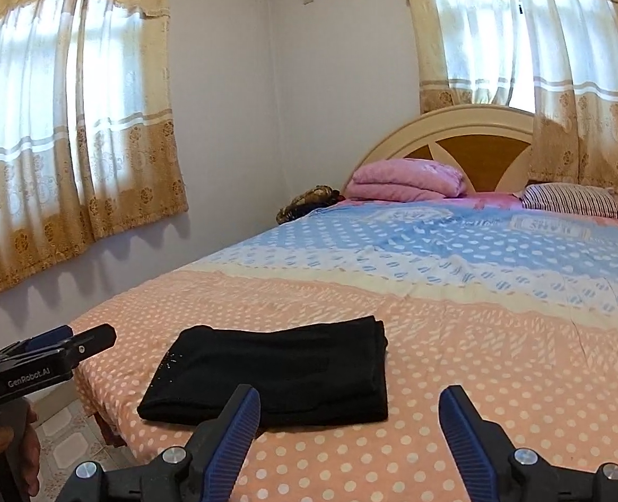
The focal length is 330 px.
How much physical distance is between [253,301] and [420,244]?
470mm

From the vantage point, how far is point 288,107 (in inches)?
95.14

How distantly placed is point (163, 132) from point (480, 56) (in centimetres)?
184.8

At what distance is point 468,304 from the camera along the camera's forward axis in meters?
0.47

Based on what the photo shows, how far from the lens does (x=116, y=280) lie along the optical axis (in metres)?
1.53

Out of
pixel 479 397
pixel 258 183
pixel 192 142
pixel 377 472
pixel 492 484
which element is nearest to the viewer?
pixel 492 484

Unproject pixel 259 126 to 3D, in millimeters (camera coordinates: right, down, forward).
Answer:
(-376, -923, 2292)

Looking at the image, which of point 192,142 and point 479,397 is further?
point 192,142

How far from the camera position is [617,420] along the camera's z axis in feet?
0.54

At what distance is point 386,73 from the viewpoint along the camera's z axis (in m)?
1.92

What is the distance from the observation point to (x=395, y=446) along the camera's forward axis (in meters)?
0.24

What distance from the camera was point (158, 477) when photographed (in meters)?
0.06

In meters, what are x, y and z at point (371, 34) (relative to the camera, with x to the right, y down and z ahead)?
(0.370, -1.530, 1.886)

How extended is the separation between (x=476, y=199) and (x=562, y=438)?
1504 mm

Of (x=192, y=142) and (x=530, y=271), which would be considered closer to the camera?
(x=530, y=271)

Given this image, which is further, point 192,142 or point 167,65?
point 192,142

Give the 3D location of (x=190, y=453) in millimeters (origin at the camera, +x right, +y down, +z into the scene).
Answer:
(-34, 53, 72)

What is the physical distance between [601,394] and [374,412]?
0.24 meters

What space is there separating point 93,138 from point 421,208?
159.1 centimetres

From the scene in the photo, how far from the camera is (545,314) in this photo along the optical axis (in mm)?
396

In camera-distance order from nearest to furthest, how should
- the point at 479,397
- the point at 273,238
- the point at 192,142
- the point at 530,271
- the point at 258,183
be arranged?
the point at 479,397 → the point at 530,271 → the point at 273,238 → the point at 192,142 → the point at 258,183

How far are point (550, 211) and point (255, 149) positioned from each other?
6.229 feet

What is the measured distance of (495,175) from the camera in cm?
164.3
